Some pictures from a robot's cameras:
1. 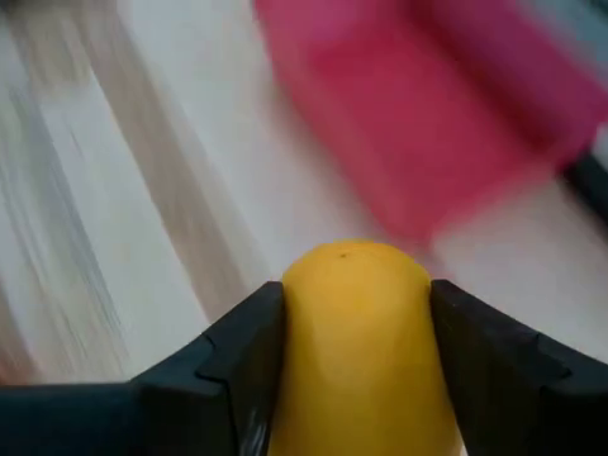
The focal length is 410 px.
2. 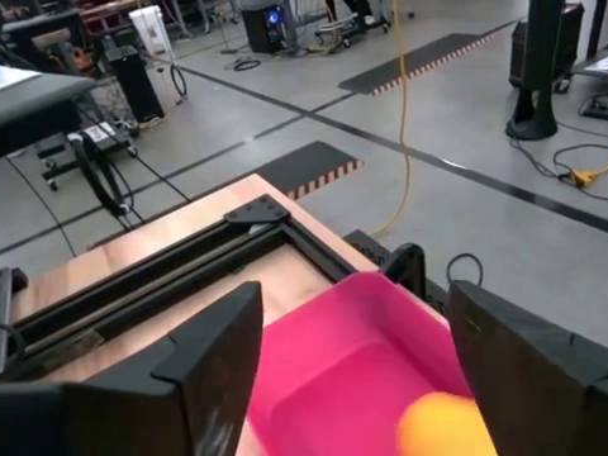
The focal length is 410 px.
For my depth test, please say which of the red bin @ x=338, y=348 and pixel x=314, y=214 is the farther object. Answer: pixel x=314, y=214
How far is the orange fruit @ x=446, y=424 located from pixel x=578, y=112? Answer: about 266.7 centimetres
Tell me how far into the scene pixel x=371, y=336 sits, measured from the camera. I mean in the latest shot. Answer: about 31.7 centimetres
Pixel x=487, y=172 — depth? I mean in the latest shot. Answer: about 197.8 centimetres
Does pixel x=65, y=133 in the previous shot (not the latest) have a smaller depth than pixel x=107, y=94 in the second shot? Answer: yes
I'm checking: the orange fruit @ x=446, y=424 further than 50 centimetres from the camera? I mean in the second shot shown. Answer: no
